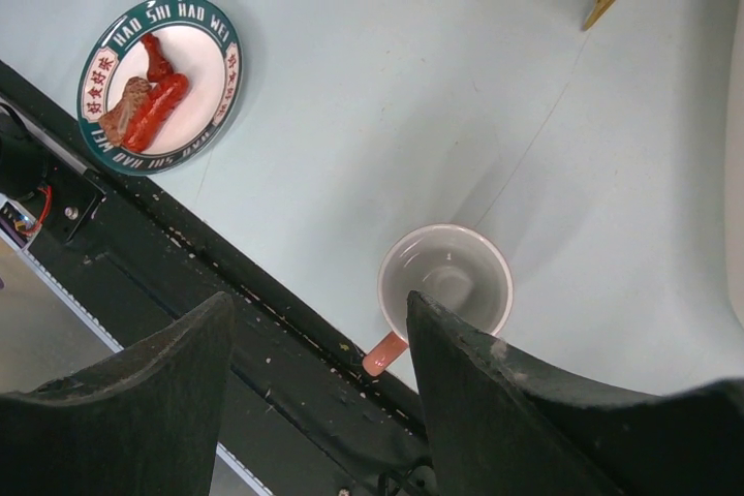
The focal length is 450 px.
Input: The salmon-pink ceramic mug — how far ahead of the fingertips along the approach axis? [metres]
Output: Around 0.13 m to go.
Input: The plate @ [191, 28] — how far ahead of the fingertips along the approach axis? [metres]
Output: Around 0.40 m to go.
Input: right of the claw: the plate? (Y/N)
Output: N
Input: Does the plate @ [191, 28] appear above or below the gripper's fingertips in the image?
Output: The plate @ [191, 28] appears above the gripper's fingertips in the image.
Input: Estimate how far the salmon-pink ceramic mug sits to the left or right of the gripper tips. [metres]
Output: About 0.10 m right, I think.
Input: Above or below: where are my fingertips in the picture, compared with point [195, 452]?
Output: The fingertips appear above point [195, 452] in the picture.
